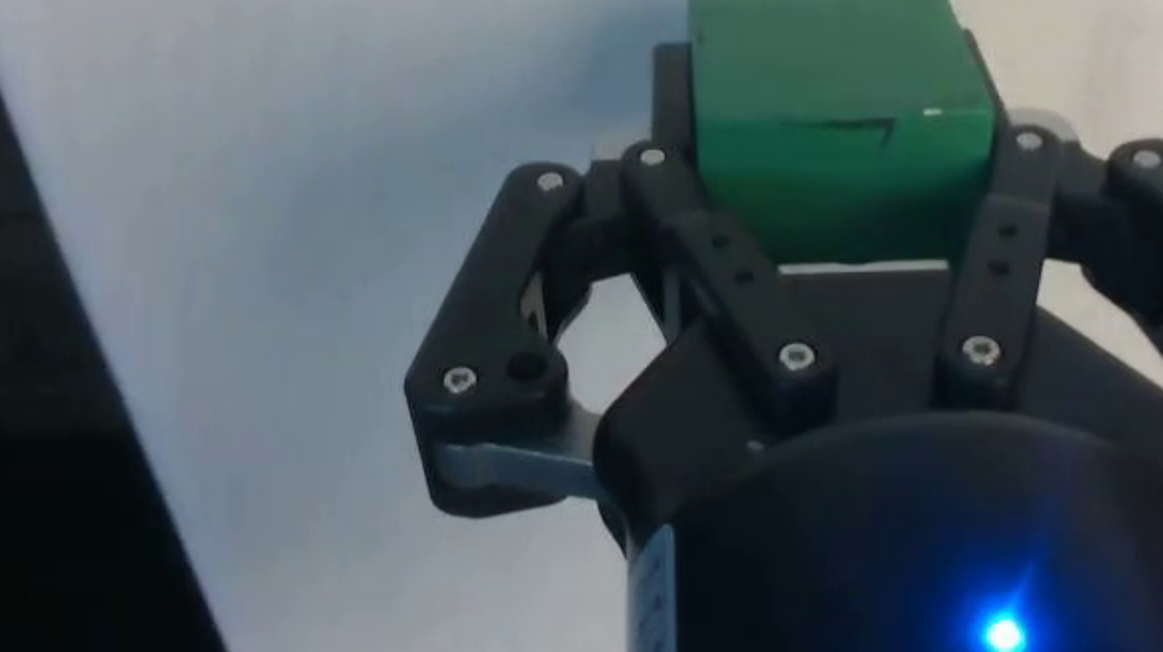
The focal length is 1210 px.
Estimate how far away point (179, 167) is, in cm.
30.6
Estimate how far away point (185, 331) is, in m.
0.34
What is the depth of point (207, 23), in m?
0.28
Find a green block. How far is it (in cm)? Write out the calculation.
Location: (839, 161)
Endpoints: (697, 127), (993, 116)
Size in the image = √((993 − 697)² + (127 − 116)²) = 296 px
True size ≈ 4.3 cm
Depth = focal length × true size ÷ size in the image = 1210 × 4.3 ÷ 296 = 17.6 cm
